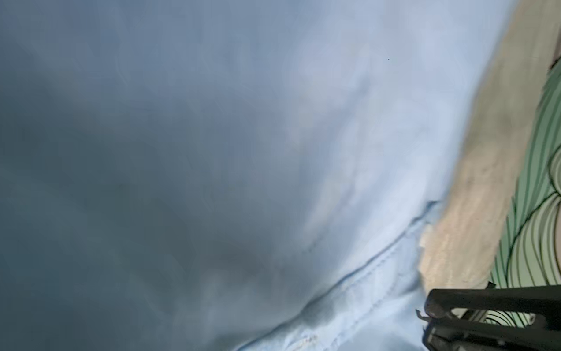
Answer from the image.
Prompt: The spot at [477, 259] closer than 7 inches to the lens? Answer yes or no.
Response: No.

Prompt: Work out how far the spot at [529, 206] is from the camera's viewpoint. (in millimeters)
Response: Its depth is about 461 millimeters.

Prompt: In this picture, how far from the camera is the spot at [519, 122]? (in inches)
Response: Roughly 13.7 inches.

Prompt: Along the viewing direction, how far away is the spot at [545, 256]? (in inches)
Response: About 17.8 inches.

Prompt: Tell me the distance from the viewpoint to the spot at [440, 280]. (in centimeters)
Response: Depth: 30.0 centimeters.

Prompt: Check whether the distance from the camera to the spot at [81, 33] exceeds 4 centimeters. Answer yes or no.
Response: Yes.

